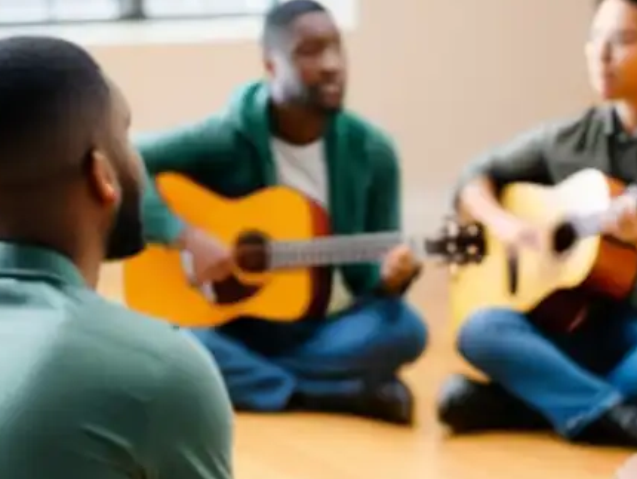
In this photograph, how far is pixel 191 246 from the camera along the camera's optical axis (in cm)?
459

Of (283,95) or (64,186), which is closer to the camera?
(64,186)

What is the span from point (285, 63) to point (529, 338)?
0.79m

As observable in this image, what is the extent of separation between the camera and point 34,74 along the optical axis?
183 cm

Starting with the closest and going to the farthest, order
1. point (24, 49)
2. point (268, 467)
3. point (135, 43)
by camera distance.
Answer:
point (24, 49)
point (268, 467)
point (135, 43)

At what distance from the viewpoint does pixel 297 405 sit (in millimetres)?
4677

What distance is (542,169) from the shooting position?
460 cm

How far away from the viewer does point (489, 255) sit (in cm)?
460

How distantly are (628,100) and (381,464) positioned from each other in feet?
3.05

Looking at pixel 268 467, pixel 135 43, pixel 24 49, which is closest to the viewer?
pixel 24 49

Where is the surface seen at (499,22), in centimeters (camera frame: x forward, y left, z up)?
(694, -59, 71)

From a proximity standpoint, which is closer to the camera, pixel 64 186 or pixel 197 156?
pixel 64 186

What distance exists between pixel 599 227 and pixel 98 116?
2569 millimetres

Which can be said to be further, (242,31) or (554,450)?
(242,31)

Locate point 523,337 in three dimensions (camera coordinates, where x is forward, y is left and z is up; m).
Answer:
(4.42, -0.43, -0.20)

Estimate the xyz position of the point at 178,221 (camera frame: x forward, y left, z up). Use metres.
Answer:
(4.61, 0.30, 0.04)

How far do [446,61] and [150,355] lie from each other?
17.1 ft

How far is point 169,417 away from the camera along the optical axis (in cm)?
174

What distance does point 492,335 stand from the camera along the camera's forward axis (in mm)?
4447

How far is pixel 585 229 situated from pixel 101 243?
256 cm

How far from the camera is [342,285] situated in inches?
187

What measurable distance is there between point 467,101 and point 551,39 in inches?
14.8

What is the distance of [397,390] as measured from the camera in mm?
4582
